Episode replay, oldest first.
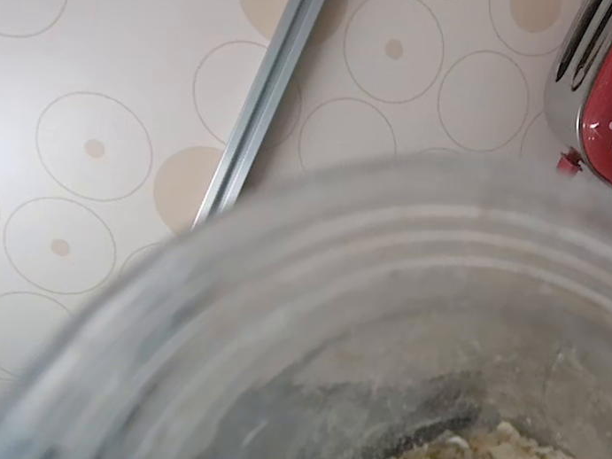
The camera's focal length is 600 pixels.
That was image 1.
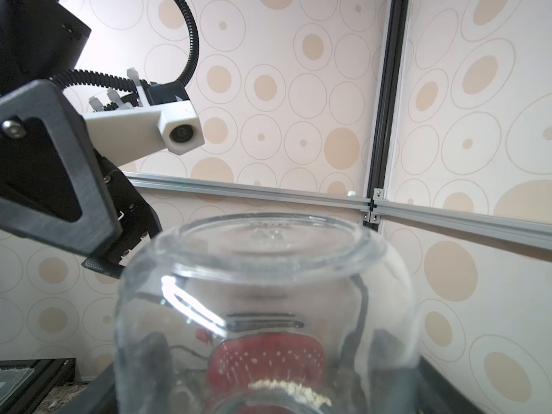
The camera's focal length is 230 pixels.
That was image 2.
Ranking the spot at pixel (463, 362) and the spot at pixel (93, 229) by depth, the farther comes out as the spot at pixel (463, 362).
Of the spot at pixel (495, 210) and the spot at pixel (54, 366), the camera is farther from the spot at pixel (54, 366).
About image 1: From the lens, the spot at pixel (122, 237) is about 704 mm away.
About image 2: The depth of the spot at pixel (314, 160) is 621 mm.
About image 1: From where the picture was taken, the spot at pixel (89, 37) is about 635 mm away.
